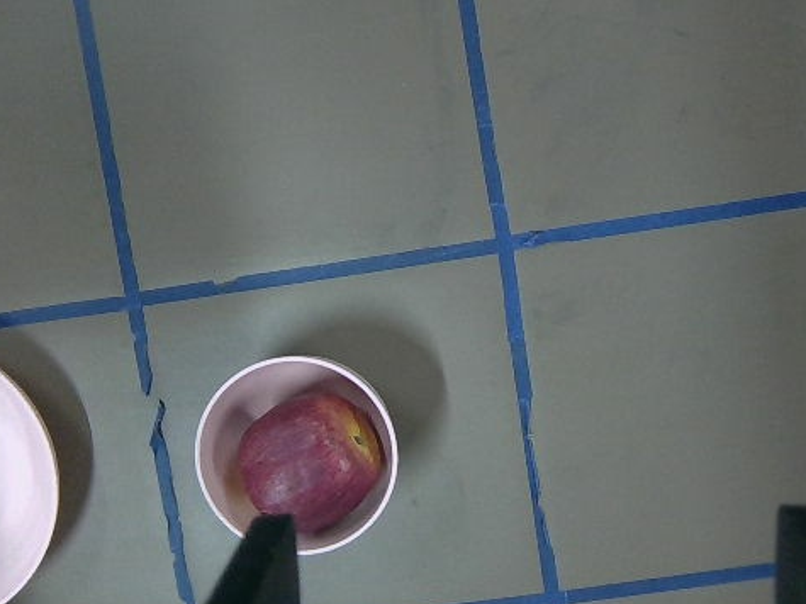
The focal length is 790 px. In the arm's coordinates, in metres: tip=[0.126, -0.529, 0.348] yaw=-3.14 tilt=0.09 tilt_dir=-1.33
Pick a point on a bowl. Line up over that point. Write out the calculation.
Bowl: pixel (292, 367)
Going straight down, the gripper lands at: (509, 326)
Offset right in the image ≈ -0.141 m
Offset up in the image ≈ -0.024 m
Image right, in the arm's axes = (cos(yaw), sin(yaw)) = (cos(-3.14), sin(-3.14)) = (-1.000, -0.002)
Image up, in the arm's axes = (-sin(yaw), cos(yaw)) = (0.002, -1.000)
Move = offset right × image right + offset up × image up = -0.141 × (-1.000, -0.002) + (-0.024) × (0.002, -1.000) = (0.141, 0.024) m
New position = tip + move = (0.126, -0.529) + (0.141, 0.024) = (0.267, -0.505) m
Distance to move = √(0.141² + 0.024²) = 0.143 m
Lined up already (within 0.02 m)? 0.143 ≥ 0.02, so no
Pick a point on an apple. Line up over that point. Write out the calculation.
Apple: pixel (311, 464)
Going straight down, the gripper lands at: (509, 326)
Offset right in the image ≈ -0.119 m
Offset up in the image ≈ -0.074 m
Image right, in the arm's axes = (cos(yaw), sin(yaw)) = (cos(-3.14), sin(-3.14)) = (-1.000, -0.002)
Image up, in the arm's axes = (-sin(yaw), cos(yaw)) = (0.002, -1.000)
Move = offset right × image right + offset up × image up = -0.119 × (-1.000, -0.002) + (-0.074) × (0.002, -1.000) = (0.119, 0.074) m
New position = tip + move = (0.126, -0.529) + (0.119, 0.074) = (0.245, -0.455) m
Distance to move = √(0.119² + 0.074²) = 0.140 m
Lined up already (within 0.02 m)? 0.140 ≥ 0.02, so no
